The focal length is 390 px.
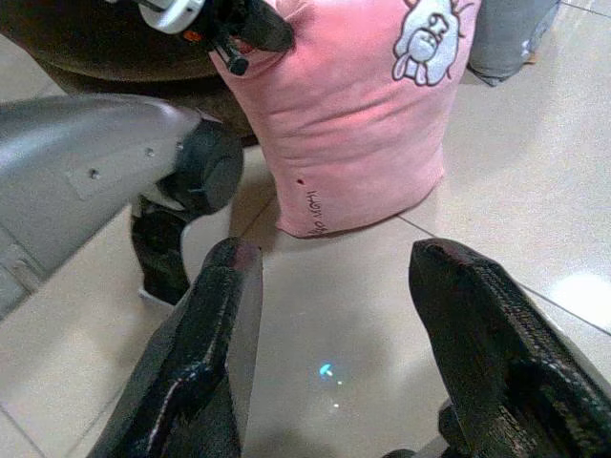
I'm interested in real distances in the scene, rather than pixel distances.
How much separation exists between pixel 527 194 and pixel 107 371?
66.9 cm

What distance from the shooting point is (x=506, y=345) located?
62mm

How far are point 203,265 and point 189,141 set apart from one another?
0.256 m

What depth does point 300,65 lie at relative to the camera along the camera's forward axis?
1.144 feet

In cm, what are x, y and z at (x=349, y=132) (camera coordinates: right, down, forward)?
(5.1, -10.1, 41.8)

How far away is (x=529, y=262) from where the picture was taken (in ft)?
1.793

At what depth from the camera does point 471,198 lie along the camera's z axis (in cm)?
59.7

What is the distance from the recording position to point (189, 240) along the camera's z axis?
1.222 feet

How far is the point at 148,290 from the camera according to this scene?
0.418 m

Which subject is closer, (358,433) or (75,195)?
(75,195)

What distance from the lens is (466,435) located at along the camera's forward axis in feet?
0.245

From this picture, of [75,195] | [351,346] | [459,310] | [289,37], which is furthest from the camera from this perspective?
[351,346]

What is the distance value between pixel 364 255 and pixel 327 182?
15.5 cm

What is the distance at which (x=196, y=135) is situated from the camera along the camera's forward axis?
1.038 ft

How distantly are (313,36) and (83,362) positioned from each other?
531mm

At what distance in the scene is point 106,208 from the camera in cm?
25.3

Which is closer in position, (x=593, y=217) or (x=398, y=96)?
(x=398, y=96)

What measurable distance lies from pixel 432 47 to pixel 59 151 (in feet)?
1.131

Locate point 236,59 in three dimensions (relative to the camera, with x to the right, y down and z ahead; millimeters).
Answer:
(-49, -122, 284)

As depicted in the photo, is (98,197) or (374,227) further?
(374,227)

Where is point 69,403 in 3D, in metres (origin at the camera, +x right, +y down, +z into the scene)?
(-0.323, 0.245, 0.539)

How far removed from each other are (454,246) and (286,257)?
511mm

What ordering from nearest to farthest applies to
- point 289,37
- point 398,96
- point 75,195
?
point 75,195 < point 289,37 < point 398,96
